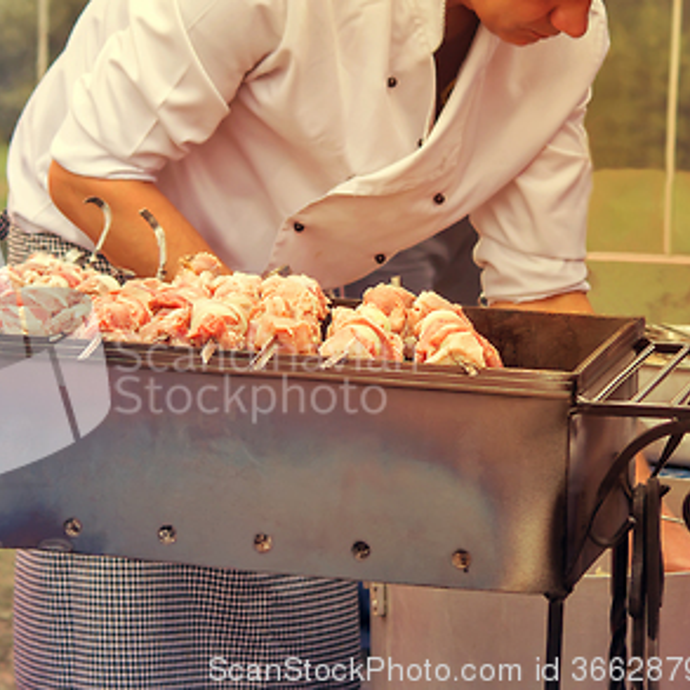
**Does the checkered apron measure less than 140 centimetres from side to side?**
Yep.

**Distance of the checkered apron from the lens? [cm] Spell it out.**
Two hundred forty-five centimetres.

